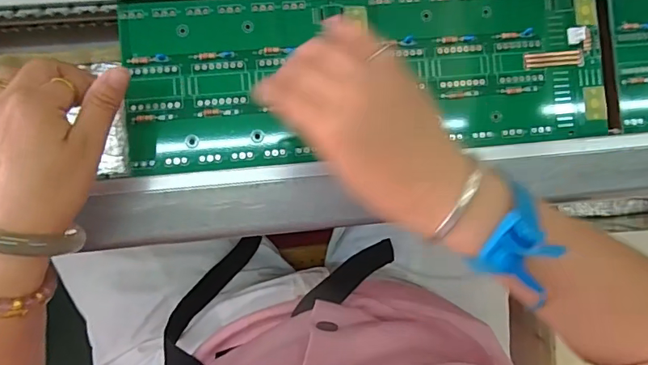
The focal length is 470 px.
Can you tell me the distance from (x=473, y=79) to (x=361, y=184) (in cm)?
15.5

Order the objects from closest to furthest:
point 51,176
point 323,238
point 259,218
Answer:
1. point 51,176
2. point 259,218
3. point 323,238

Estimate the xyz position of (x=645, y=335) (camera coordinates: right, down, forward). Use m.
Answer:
(0.188, 0.089, 0.273)

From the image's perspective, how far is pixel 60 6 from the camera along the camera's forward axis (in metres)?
0.333

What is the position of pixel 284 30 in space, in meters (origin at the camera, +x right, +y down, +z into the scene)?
(-0.029, -0.112, 0.338)

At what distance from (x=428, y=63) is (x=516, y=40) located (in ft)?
0.233

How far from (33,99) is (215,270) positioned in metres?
0.265

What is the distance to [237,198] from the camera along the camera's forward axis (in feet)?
1.086

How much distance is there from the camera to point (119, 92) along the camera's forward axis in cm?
28.6

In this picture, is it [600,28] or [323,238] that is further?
[323,238]

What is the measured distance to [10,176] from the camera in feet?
0.852

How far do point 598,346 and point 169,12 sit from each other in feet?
1.173

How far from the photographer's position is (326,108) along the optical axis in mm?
247

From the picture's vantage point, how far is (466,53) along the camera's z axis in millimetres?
345

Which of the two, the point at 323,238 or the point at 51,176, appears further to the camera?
the point at 323,238

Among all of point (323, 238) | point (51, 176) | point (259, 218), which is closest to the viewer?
point (51, 176)

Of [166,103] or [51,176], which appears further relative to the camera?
[166,103]

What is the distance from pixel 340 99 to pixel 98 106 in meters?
0.146

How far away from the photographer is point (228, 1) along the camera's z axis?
33.7cm

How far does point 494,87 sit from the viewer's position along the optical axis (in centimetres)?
34.7

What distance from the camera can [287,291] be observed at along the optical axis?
42.0 centimetres

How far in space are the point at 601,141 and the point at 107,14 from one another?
0.381 m

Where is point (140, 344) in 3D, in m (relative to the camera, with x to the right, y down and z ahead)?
(-0.182, 0.160, 0.483)
